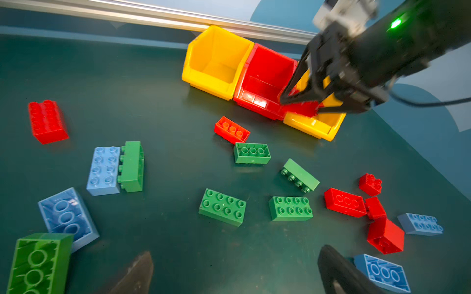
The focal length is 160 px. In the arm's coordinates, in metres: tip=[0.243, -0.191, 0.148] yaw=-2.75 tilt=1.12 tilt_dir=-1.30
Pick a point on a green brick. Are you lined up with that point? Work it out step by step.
Green brick: at (219, 206)
Spot straight below the gripper: (201, 277)
Offset right in the image ≈ 0.015 m
Offset up in the image ≈ 0.076 m
Image right, in the arm's axes = (cos(yaw), sin(yaw)) = (cos(-2.75), sin(-2.75)) = (-0.924, -0.382)
Image up, in the arm's axes = (-sin(yaw), cos(yaw)) = (0.382, -0.924)
Move = offset right * image right + offset up * image up = 0.015 * (-0.924, -0.382) + 0.076 * (0.382, -0.924) = (0.015, -0.076) m
Goal = tip + move = (0.243, -0.191) + (0.015, -0.076) = (0.258, -0.267) m
Length of the move = sqrt(0.015^2 + (-0.076)^2) = 0.077 m
Lined up (within 0.02 m)? 0.077 >= 0.02, so no
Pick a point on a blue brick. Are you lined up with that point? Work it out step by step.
Blue brick: at (66, 215)
Spot straight below the gripper: (201, 277)
Offset right in the image ≈ -0.159 m
Offset up in the image ≈ 0.052 m
Image right, in the arm's axes = (cos(yaw), sin(yaw)) = (cos(-2.75), sin(-2.75)) = (-0.924, -0.382)
Image up, in the arm's axes = (-sin(yaw), cos(yaw)) = (0.382, -0.924)
Move = offset right * image right + offset up * image up = -0.159 * (-0.924, -0.382) + 0.052 * (0.382, -0.924) = (0.167, 0.013) m
Goal = tip + move = (0.243, -0.191) + (0.167, 0.013) = (0.410, -0.178) m
Length of the move = sqrt(0.167^2 + 0.013^2) = 0.168 m
Lined up (within 0.02 m)? 0.168 >= 0.02, so no
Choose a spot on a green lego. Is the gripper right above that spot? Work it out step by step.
Green lego: at (288, 208)
Spot straight below the gripper: (201, 277)
Offset right in the image ≈ 0.124 m
Offset up in the image ≈ 0.083 m
Image right, in the arm's axes = (cos(yaw), sin(yaw)) = (cos(-2.75), sin(-2.75)) = (-0.924, -0.382)
Image up, in the arm's axes = (-sin(yaw), cos(yaw)) = (0.382, -0.924)
Move = offset right * image right + offset up * image up = 0.124 * (-0.924, -0.382) + 0.083 * (0.382, -0.924) = (-0.083, -0.124) m
Goal = tip + move = (0.243, -0.191) + (-0.083, -0.124) = (0.160, -0.315) m
Length of the move = sqrt((-0.083)^2 + (-0.124)^2) = 0.149 m
Lined up (within 0.02 m)? 0.149 >= 0.02, so no
